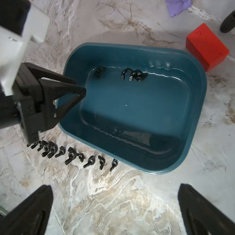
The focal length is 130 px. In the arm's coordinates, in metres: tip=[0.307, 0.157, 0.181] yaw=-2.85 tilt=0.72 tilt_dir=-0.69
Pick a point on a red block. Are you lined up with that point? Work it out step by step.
Red block: pixel (207, 47)
Going straight down, the gripper lands at: (156, 156)
Gap right in the picture: about 0.080 m
Gap up in the picture: about 0.156 m
Picture right, in the arm's axes = (cos(yaw), sin(yaw)) = (cos(-2.85), sin(-2.85)) = (-0.958, -0.287)
Picture up, in the arm's axes = (-sin(yaw), cos(yaw)) = (0.287, -0.958)
Move = gap right * picture right + gap up * picture up = 0.080 * (-0.958, -0.287) + 0.156 * (0.287, -0.958) = (-0.032, -0.172) m
Target = tip + move = (0.307, 0.157) + (-0.032, -0.172) = (0.275, -0.015) m
Distance to move = sqrt((-0.032)^2 + (-0.172)^2) = 0.175 m
Lined up (within 0.02 m)? 0.175 >= 0.02, so no
